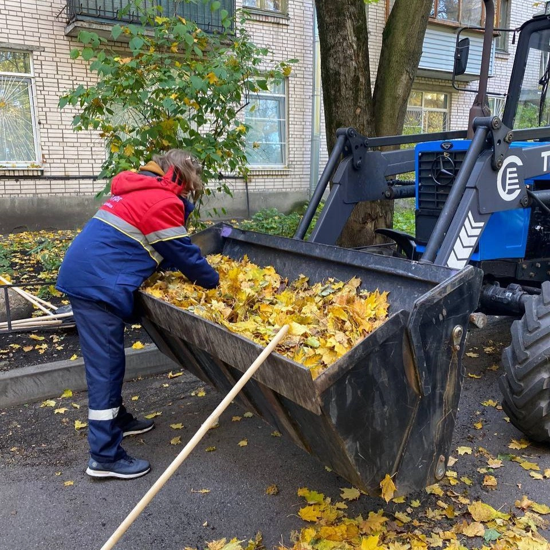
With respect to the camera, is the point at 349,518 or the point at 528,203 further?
the point at 528,203

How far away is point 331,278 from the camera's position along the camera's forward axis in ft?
11.1

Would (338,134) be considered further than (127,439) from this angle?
Yes

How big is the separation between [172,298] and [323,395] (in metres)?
1.49

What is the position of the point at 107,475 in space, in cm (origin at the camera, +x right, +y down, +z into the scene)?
(-96, 115, 323)

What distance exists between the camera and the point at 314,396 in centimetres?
202

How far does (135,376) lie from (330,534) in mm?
2530

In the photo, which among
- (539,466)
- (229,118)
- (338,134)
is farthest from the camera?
(229,118)

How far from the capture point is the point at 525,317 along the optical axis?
321 cm

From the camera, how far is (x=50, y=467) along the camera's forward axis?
11.1ft

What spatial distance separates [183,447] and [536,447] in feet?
7.21

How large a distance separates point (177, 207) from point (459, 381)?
176 centimetres

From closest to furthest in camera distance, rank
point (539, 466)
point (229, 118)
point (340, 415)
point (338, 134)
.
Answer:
point (340, 415) → point (539, 466) → point (338, 134) → point (229, 118)

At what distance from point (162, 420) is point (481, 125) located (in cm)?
284

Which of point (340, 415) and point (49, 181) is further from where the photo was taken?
point (49, 181)

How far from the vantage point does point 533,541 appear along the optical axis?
258 centimetres

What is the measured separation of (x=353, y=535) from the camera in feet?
8.73

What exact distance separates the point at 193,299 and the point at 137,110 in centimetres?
252

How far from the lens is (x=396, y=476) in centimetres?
241

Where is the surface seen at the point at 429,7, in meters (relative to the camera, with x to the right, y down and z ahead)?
(1.68, -2.89, 6.09)

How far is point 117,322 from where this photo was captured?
3244 mm

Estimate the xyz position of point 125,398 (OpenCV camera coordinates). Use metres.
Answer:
(-1.15, 0.95, 4.34)

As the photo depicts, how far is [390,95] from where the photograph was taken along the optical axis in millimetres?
6250
